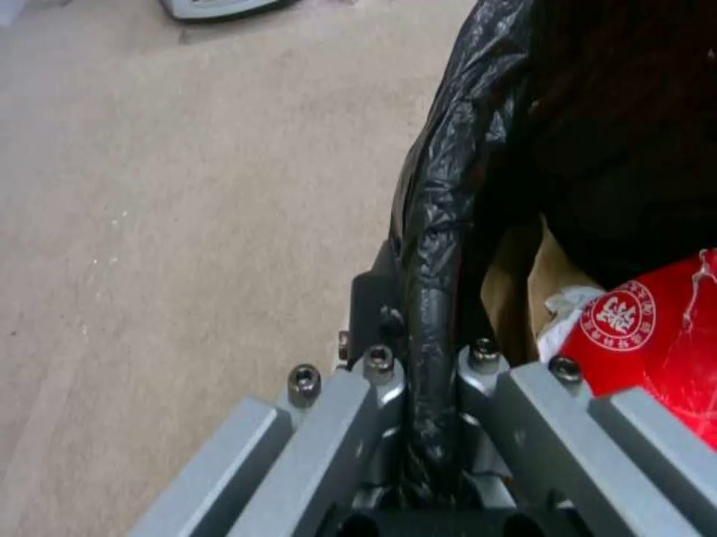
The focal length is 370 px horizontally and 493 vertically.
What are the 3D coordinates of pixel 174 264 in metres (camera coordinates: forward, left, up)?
(0.593, 0.296, 0.009)

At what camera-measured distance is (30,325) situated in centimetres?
57.9

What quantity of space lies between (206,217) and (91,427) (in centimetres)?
28.9

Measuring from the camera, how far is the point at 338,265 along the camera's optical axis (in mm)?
540

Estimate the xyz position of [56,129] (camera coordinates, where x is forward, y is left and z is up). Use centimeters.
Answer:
(85.7, 71.1, 25.4)

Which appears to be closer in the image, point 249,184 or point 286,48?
point 249,184

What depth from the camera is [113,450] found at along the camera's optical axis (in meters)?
0.459

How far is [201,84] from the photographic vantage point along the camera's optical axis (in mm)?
852

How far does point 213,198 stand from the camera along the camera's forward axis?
0.654m

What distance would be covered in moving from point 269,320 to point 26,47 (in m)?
1.213

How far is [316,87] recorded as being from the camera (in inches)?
30.47

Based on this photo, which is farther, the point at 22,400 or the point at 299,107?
the point at 299,107

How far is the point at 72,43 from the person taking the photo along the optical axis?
3.548 feet

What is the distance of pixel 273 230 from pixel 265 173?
115mm

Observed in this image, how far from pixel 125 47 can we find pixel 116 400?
2.823 feet

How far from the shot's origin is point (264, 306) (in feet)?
1.725

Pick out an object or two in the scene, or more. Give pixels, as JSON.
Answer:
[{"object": "packet", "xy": [658, 335]}, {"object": "bag", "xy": [523, 299]}]

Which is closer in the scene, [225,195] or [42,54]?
[225,195]
